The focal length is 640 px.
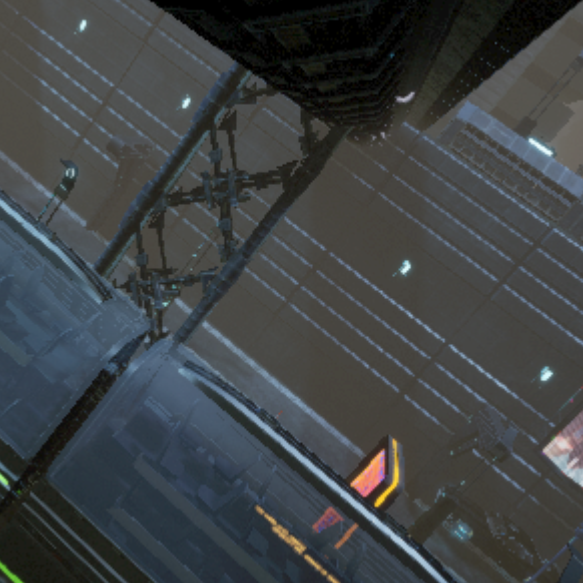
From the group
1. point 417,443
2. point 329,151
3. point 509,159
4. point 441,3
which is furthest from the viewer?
point 417,443

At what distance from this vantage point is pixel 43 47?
27419mm

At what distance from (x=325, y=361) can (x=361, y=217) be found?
252 inches

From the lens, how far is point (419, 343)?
27.8 meters

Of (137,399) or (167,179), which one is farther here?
(137,399)

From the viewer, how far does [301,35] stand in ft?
13.3

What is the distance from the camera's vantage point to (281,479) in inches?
875

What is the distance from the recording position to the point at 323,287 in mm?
27870

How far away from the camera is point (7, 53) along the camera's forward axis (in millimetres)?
27760

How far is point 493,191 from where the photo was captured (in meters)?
26.2

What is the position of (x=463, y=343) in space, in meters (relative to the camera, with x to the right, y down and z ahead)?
(6.73, 1.93, 27.78)

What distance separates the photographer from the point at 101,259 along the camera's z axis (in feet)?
48.2

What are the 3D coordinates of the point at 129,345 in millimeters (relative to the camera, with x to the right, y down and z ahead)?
(-3114, 1001, 12019)

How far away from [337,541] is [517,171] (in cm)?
1702

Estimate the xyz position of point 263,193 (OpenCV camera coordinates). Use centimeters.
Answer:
(-131, -433, 2763)

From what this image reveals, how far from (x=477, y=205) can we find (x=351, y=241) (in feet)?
16.6

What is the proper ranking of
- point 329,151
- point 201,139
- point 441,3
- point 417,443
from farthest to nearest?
1. point 417,443
2. point 201,139
3. point 329,151
4. point 441,3

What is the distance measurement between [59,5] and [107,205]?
963 centimetres

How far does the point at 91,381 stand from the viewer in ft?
36.8

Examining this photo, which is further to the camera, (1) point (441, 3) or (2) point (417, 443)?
(2) point (417, 443)

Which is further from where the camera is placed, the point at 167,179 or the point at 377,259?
the point at 377,259

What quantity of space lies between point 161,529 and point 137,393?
3.19 metres

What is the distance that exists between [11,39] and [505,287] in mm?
24317
